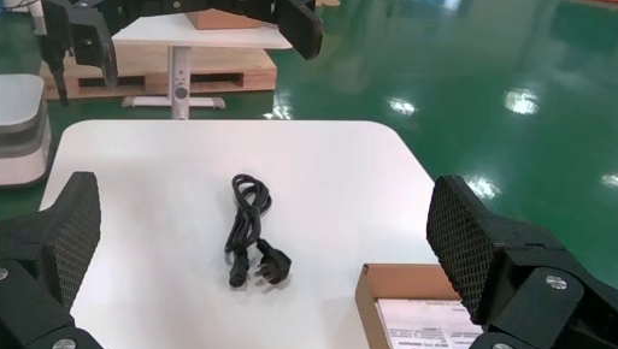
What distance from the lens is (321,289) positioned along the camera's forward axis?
635 mm

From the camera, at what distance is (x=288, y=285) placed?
0.635 metres

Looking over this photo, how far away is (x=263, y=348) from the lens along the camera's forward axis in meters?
0.562

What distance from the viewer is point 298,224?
2.376 ft

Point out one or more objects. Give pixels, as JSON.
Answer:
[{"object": "power cord", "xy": [248, 222]}]

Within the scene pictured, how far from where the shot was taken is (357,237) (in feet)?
2.338
